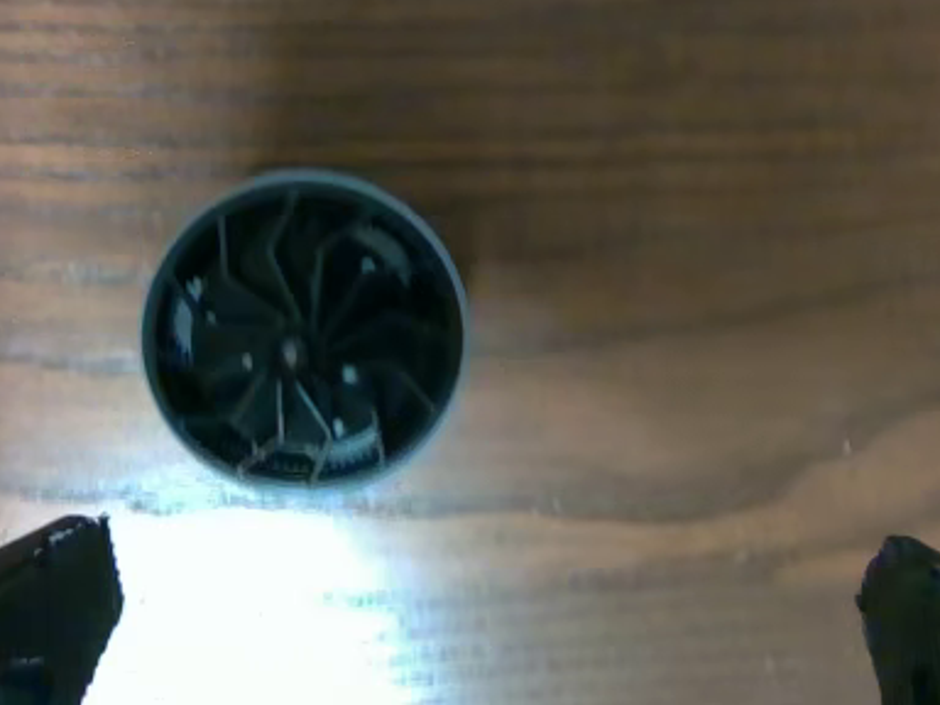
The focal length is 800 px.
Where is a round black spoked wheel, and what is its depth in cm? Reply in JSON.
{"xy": [307, 299], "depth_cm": 12.3}
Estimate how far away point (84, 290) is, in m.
0.14
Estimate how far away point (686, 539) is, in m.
0.16
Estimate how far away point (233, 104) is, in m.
0.14
